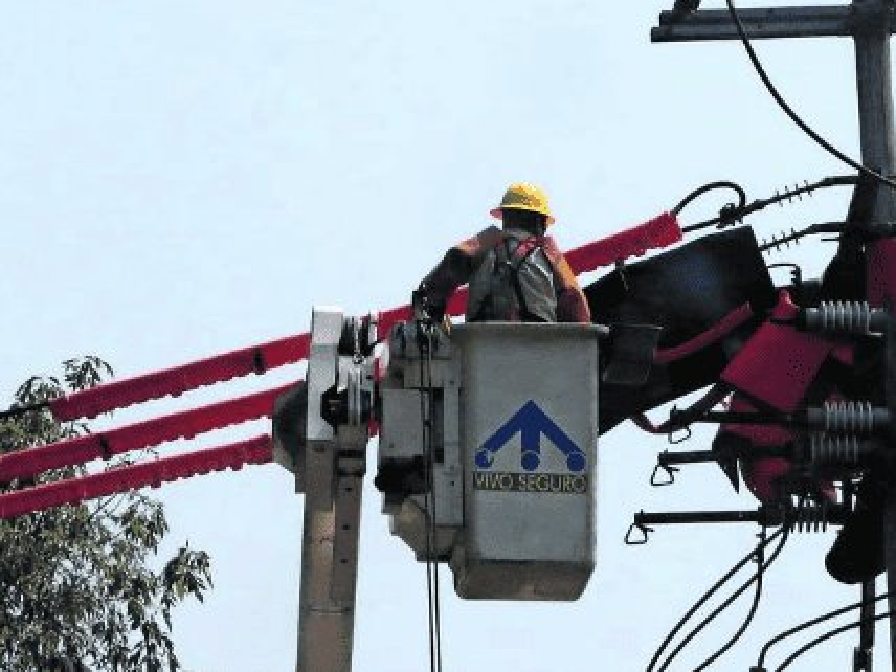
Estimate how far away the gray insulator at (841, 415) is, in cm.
2050.0
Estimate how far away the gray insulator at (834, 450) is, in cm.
2051.6
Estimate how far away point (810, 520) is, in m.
21.344
